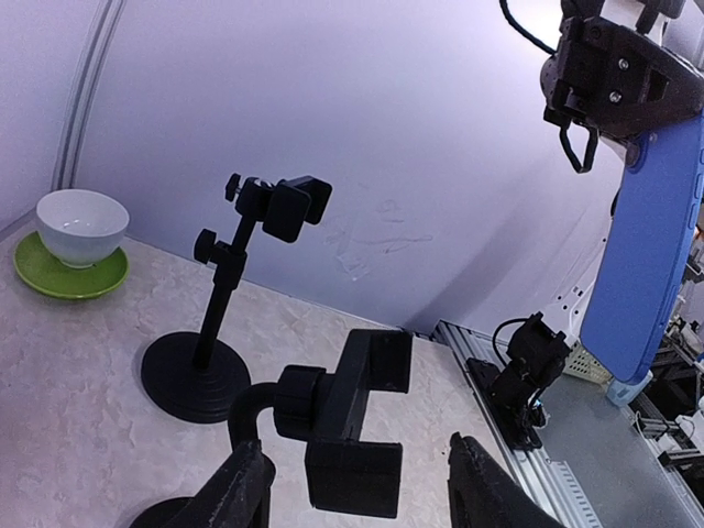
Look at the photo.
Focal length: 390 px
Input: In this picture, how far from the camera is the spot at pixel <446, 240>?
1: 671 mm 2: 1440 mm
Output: 1
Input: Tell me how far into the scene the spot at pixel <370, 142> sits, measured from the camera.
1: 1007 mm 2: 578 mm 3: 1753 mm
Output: 2
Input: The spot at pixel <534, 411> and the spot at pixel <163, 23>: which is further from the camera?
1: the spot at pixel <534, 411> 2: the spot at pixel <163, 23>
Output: 1
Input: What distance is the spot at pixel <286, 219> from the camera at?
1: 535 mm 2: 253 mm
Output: 2
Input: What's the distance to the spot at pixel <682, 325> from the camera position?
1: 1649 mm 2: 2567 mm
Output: 2
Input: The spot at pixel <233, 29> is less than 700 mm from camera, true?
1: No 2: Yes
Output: 2
